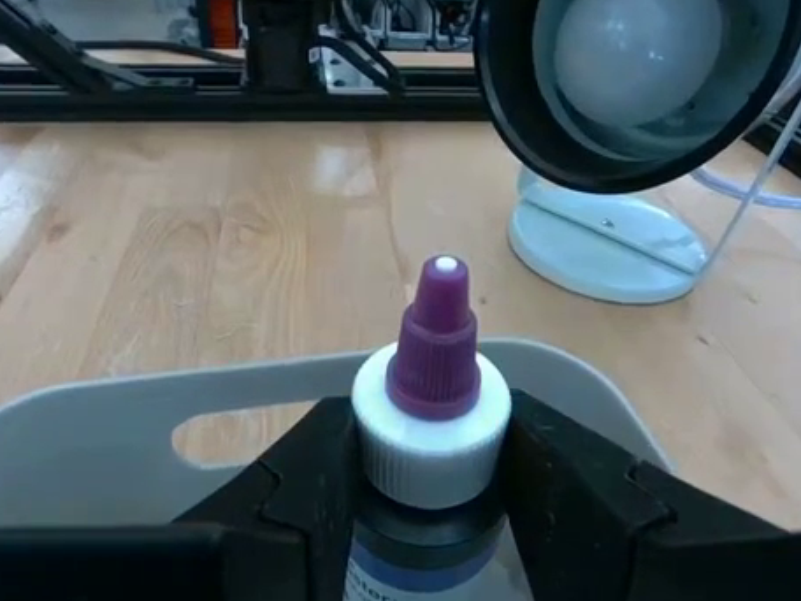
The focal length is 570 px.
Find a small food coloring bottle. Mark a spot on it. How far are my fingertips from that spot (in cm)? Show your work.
Where the fingertips would meet: pixel (426, 410), depth ≈ 10.9 cm
Small food coloring bottle: pixel (434, 391), depth ≈ 8.9 cm
Ahead = object depth − fingertip depth = 8.9 − 10.9 = -2.0 cm
Right of the fingertips ≈ -0.1 cm
Down from the fingertips ≈ -0.6 cm
Distance = √(ahead² + right² + down²) = √((-2.0)² + (-0.1)² + (-0.6)²) = 2.1 cm
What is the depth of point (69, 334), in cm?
24.6
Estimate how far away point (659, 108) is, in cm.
21.9
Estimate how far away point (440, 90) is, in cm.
44.7
